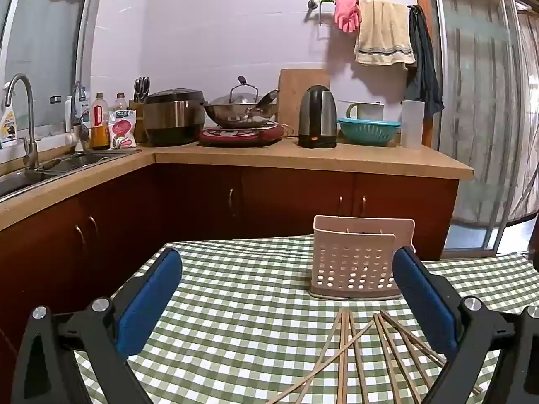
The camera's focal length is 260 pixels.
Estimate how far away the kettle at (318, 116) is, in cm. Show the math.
Physical size ≈ 13.9 cm
Edge pixels: (299, 115), (336, 117)
Size in pixels = √((336 − 299)² + (117 − 115)²) = 37 px
Distance from the camera = focal length × physical size ÷ size in pixels = 260 × 13.9 ÷ 37 = 97.7 cm
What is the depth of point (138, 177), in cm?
78.3
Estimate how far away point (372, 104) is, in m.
1.03
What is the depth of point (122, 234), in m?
0.70
